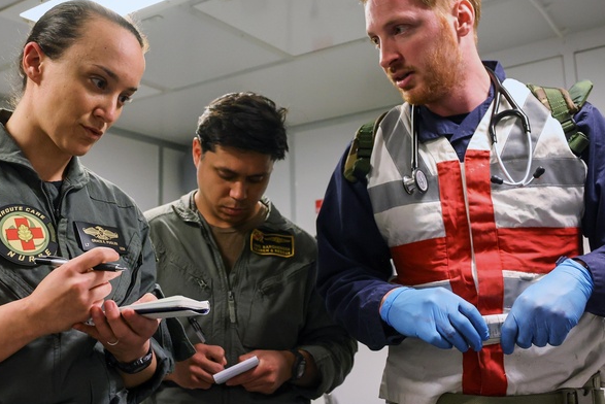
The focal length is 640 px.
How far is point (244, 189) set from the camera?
5.99ft

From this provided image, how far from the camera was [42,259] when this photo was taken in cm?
98

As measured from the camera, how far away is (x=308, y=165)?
4.49 meters

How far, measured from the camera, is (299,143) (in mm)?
4572

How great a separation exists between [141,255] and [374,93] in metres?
2.96

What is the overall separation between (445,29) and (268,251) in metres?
0.77

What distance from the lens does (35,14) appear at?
9.38 ft

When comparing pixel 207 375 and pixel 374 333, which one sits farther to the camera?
pixel 207 375

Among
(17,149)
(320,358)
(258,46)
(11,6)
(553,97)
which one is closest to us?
(17,149)

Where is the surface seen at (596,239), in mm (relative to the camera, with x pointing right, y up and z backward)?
(576, -77, -1326)

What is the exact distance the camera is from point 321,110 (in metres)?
4.33

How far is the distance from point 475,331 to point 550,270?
0.22 metres

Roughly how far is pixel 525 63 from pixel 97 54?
287 cm

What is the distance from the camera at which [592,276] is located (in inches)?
45.7

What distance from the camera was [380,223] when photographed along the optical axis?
4.53 feet

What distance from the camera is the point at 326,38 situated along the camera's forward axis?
10.6 feet

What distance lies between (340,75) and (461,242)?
8.51 feet

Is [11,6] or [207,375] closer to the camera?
[207,375]

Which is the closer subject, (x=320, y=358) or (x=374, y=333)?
(x=374, y=333)

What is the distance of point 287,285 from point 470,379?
2.24ft

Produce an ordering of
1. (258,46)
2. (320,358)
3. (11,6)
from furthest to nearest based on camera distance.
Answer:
(258,46) → (11,6) → (320,358)

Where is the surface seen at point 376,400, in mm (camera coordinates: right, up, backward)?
(469, -1267, -4074)

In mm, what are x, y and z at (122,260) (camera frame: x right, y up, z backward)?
(-344, -111, -1186)
